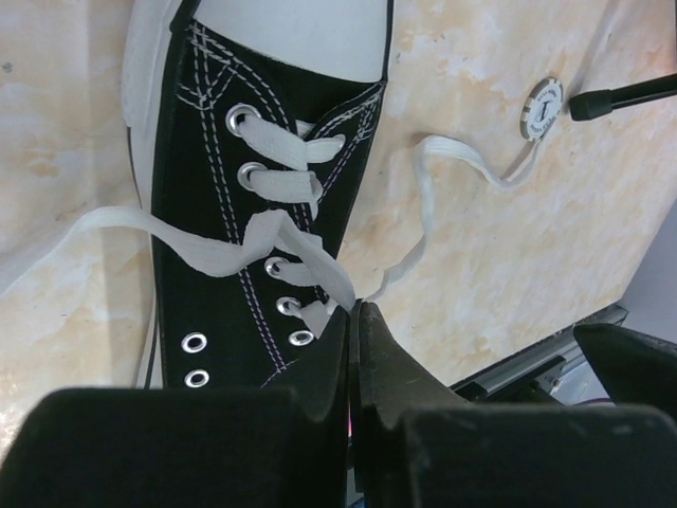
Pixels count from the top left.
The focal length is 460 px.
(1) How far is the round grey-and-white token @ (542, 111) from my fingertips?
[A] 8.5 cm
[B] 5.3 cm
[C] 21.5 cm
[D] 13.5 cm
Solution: [C]
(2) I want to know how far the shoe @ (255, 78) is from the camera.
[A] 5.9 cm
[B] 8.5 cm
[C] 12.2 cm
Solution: [C]
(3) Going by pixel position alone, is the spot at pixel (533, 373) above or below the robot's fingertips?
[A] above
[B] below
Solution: [B]
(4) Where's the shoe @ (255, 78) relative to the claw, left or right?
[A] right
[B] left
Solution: [B]
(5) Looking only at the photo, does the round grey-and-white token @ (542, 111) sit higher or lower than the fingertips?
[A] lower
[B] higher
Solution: [B]
